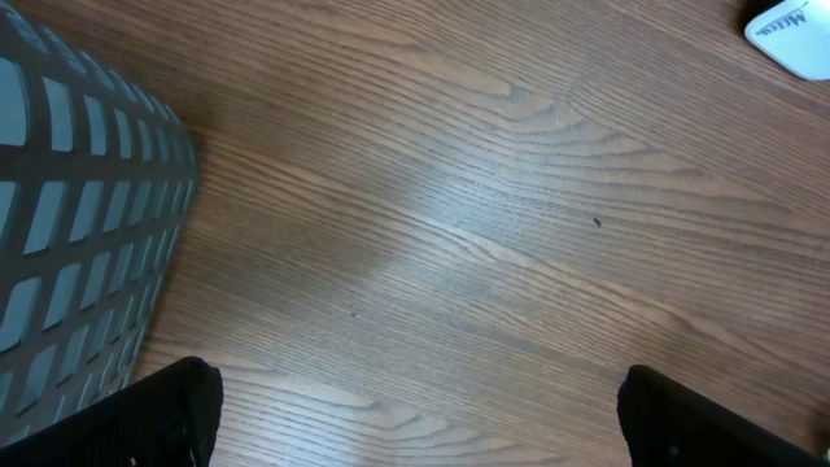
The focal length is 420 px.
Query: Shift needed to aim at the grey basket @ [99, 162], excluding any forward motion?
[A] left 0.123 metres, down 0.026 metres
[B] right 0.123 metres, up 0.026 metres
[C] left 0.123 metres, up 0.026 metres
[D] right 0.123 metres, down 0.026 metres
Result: C
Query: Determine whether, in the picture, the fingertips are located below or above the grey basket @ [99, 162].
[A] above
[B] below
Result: B
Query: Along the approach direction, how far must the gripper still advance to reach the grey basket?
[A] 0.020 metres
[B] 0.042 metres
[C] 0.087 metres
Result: C
